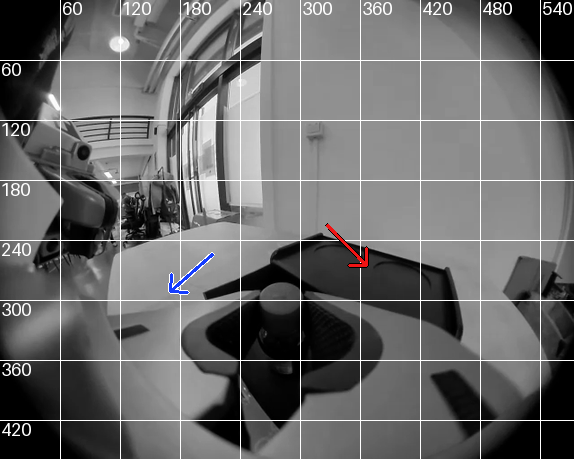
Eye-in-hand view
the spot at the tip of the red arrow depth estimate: 7 inches
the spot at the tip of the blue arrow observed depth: 8 inches
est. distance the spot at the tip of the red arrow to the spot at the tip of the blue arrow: 14 inches
